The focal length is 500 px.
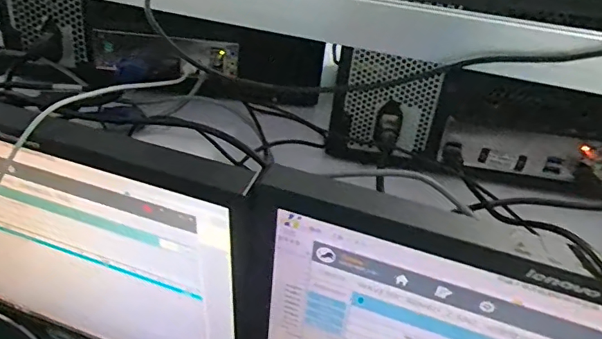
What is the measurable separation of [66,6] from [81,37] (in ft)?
0.113

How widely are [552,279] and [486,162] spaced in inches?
7.30

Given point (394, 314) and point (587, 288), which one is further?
point (394, 314)

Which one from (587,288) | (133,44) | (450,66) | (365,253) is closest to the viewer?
(587,288)

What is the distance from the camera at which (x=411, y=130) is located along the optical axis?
0.453 meters

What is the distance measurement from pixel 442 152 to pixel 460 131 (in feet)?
0.080

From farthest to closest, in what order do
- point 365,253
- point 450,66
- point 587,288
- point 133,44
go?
point 133,44 > point 450,66 > point 365,253 > point 587,288

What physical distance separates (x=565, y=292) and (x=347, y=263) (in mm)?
126

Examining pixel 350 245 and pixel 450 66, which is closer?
pixel 350 245

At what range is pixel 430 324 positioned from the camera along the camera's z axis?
34.1 cm

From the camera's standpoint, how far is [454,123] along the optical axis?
0.444 meters

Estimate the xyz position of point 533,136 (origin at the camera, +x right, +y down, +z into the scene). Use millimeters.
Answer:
(200, -28, 444)

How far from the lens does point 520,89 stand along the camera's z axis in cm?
42.4

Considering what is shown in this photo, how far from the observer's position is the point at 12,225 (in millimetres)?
436

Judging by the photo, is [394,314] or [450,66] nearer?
[394,314]

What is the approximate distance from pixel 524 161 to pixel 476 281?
0.615 feet

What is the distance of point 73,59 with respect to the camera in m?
0.535

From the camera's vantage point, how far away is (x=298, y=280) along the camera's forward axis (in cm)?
36.1

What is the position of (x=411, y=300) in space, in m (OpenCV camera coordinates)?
(0.073, 0.087, 0.334)

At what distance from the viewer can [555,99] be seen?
1.393ft

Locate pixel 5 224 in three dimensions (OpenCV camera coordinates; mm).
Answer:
(-268, 50, 437)

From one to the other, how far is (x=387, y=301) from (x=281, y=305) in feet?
0.281

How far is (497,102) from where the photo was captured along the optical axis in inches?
16.99
